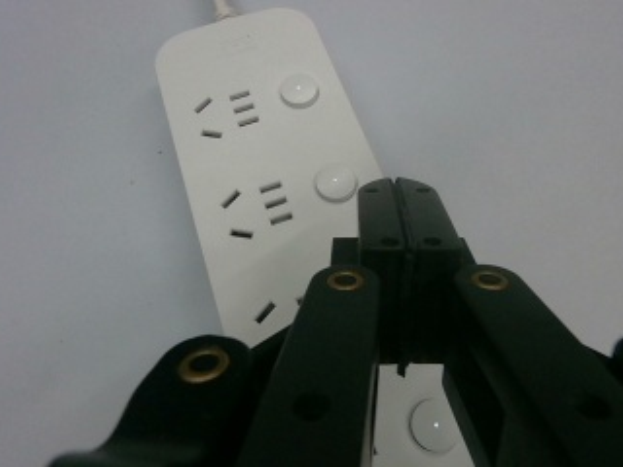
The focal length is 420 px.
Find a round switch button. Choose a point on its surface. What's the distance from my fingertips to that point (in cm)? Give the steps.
Where the fingertips would meet: at (382, 215), depth ≈ 10.8 cm
Round switch button: at (298, 86), depth ≈ 16.3 cm
Forward = object depth - fingertip depth = 16.3 - 10.8 = 5.5 cm
Right of the fingertips ≈ -3.0 cm
Down from the fingertips ≈ -5.2 cm
Total distance = √(forward² + right² + down²) = √(5.5² + (-3.0)² + (-5.2)²) = 8.1 cm
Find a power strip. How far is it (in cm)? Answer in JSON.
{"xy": [277, 160], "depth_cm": 15.4}
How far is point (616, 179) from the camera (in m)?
0.188
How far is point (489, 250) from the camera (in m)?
0.176
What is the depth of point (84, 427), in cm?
14.8
